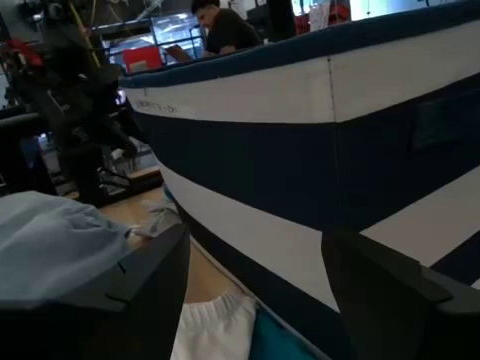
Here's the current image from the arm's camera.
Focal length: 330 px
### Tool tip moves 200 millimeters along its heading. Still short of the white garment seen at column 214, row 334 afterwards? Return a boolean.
false

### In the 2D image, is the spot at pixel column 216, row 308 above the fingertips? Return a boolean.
false

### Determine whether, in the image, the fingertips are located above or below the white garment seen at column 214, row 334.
above

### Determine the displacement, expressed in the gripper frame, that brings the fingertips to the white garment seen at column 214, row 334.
left: 0.7 inches, down: 6.5 inches, forward: 4.6 inches

